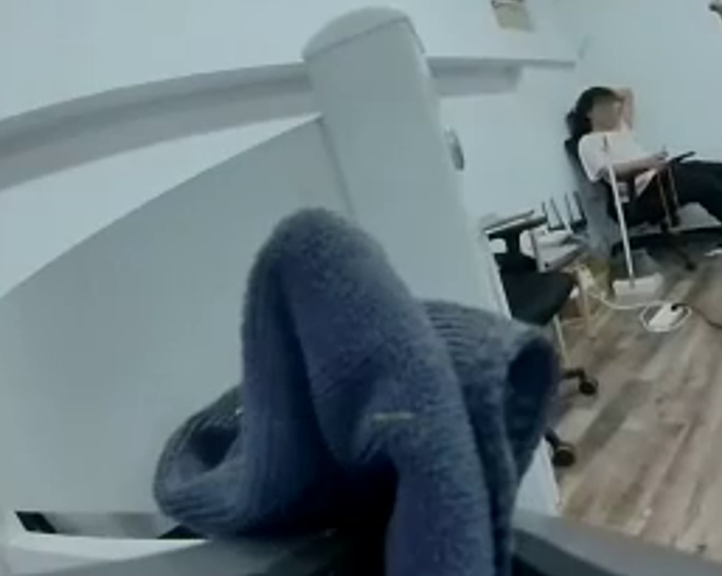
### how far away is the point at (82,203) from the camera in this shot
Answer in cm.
125.7 centimeters from the camera.

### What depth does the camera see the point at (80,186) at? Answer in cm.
I'd say 125.4 centimeters.

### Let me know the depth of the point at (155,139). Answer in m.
The point at (155,139) sits about 1.375 meters away.

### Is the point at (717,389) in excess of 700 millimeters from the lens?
yes

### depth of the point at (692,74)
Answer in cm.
Estimated at 195.0 centimeters.

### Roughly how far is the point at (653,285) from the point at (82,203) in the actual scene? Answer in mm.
Roughly 2397 millimeters in a straight line.

